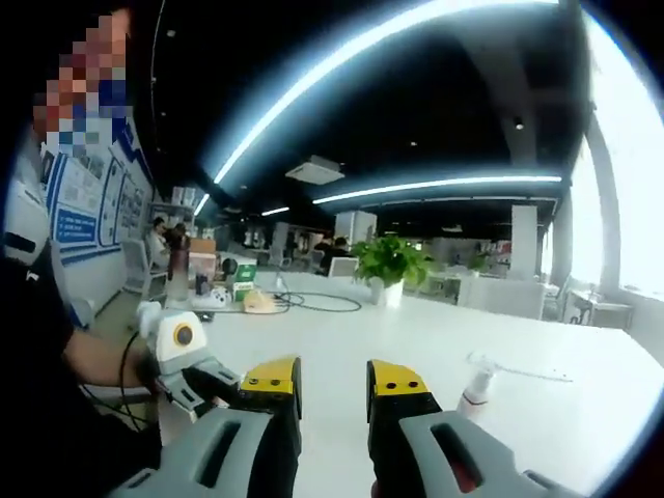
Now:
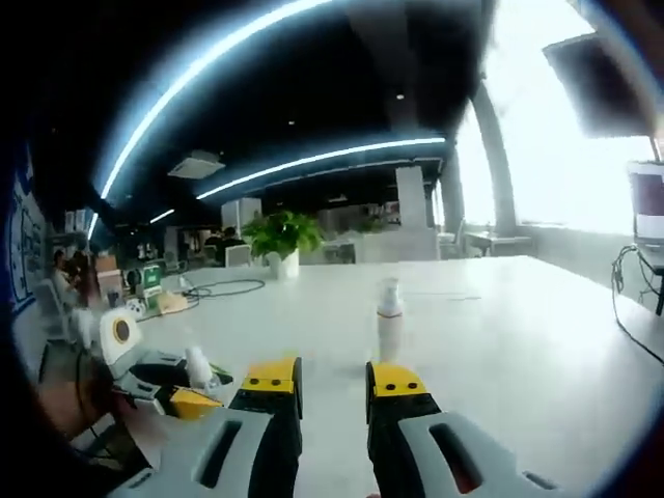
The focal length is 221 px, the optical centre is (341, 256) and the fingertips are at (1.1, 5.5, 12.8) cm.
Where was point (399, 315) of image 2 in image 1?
[487, 401]
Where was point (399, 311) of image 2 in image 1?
[488, 398]
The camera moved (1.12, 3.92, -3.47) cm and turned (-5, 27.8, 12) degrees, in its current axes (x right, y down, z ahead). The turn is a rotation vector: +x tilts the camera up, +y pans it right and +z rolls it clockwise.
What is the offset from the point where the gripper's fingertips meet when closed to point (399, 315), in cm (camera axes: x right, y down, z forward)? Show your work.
Match in image 1: (487, 401)
Lens distortion: too large to triangulate
Depth ≈ 26.4 cm
Right of the camera ≈ 7.3 cm
Down from the camera ≈ 7.4 cm
Offset = (right, down, depth) − fingertips = (7.3, 7.4, 26.4) − (1.1, 5.5, 12.8) = (6.2, 1.9, 13.6) cm
Would the fingertips close on that exact spot? no
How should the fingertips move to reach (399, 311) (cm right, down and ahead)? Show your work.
Match in image 1: (488, 398)
Lens distortion: too large to triangulate
Depth ≈ 26.4 cm
Right of the camera ≈ 7.3 cm
Down from the camera ≈ 6.9 cm
Offset = (right, down, depth) − fingertips = (7.3, 6.9, 26.4) − (1.1, 5.5, 12.8) = (6.2, 1.4, 13.6) cm
Would the fingertips close on that exact spot? no
